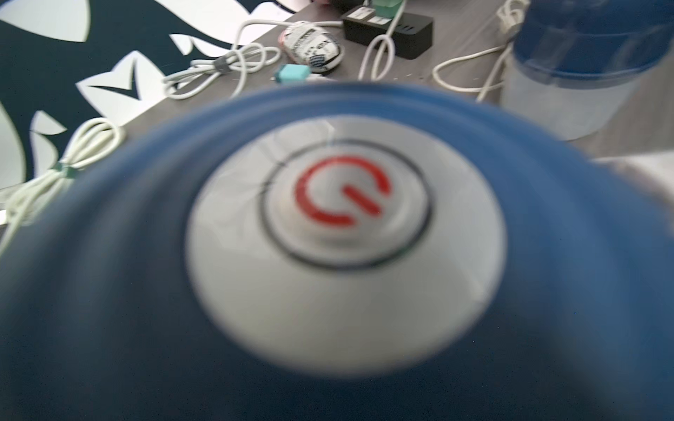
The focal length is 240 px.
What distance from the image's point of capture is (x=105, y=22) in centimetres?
39.0

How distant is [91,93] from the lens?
413 millimetres

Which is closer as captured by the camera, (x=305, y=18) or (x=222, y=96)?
(x=222, y=96)

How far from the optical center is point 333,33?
1.424 ft

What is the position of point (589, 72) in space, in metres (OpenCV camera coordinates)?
(0.160, -0.079, 0.152)

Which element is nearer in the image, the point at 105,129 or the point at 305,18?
the point at 105,129

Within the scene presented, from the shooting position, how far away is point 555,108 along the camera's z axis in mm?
178

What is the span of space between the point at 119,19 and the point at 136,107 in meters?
0.133

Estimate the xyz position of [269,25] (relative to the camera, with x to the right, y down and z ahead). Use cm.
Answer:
(-17.6, -39.5, 56.1)

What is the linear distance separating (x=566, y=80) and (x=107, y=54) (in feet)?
2.078

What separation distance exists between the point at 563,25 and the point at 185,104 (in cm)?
48.8

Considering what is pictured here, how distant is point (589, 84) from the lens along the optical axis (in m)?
0.156

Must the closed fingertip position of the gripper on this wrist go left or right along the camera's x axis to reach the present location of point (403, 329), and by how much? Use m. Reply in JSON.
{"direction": "right", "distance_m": 0.024}

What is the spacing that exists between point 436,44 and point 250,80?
29.9 centimetres

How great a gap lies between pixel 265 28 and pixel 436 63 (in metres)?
0.446

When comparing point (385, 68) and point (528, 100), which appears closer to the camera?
point (528, 100)

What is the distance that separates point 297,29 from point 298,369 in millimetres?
444

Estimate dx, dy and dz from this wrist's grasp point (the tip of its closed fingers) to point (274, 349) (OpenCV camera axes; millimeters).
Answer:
(-28, 5, 0)

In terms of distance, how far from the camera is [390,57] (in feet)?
1.092

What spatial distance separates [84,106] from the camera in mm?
412

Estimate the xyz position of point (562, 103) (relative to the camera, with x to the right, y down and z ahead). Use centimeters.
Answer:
(16.2, -6.9, 17.4)

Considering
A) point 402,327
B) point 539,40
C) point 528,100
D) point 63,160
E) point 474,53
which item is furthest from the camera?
point 63,160

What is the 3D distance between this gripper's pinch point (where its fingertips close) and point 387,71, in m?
0.328

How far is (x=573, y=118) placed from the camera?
18.0 centimetres

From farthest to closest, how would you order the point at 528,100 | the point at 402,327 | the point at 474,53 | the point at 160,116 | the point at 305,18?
1. the point at 305,18
2. the point at 160,116
3. the point at 474,53
4. the point at 528,100
5. the point at 402,327

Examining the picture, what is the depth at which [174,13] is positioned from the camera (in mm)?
446
